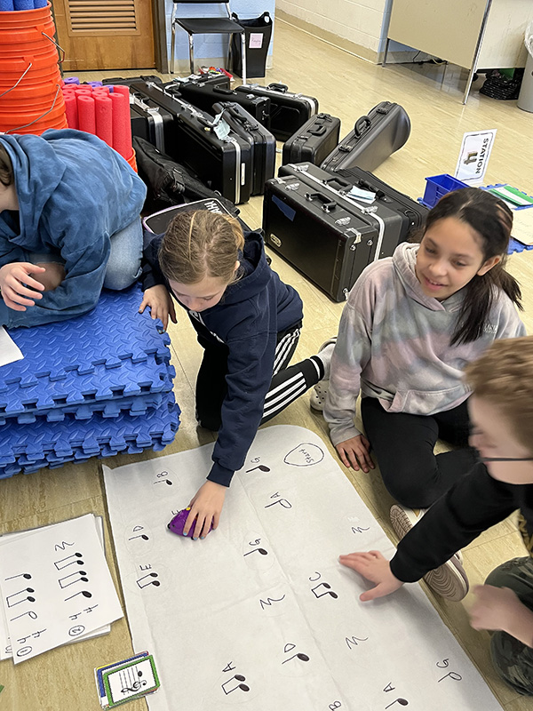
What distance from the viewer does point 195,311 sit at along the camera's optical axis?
1.12 meters

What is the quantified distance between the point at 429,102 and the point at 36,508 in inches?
148

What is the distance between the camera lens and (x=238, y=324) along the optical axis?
3.75 ft

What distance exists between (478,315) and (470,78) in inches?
131

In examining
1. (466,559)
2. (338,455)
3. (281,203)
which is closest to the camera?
(466,559)

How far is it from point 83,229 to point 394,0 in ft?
14.0

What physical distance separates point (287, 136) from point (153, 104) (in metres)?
0.77

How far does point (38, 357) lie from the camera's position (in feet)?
3.81

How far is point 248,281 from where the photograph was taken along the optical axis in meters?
1.13

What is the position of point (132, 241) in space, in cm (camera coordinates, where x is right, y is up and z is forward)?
(-31, 27, 135)

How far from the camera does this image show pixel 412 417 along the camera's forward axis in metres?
1.34

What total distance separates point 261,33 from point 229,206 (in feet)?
8.27

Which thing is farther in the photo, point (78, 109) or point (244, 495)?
point (78, 109)

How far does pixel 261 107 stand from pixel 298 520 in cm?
227

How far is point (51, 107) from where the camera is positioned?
200 centimetres

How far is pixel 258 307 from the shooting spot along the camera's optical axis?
1156mm

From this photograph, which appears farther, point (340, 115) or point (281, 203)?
point (340, 115)

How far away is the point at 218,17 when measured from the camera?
153 inches

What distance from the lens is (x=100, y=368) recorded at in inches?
45.6

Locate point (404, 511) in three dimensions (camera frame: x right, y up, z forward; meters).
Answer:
(0.29, -0.32, 1.20)

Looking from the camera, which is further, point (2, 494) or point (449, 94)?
point (449, 94)

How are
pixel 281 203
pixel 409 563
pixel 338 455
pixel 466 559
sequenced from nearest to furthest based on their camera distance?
1. pixel 409 563
2. pixel 466 559
3. pixel 338 455
4. pixel 281 203

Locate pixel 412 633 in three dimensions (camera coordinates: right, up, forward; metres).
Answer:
(0.27, -0.51, 1.05)
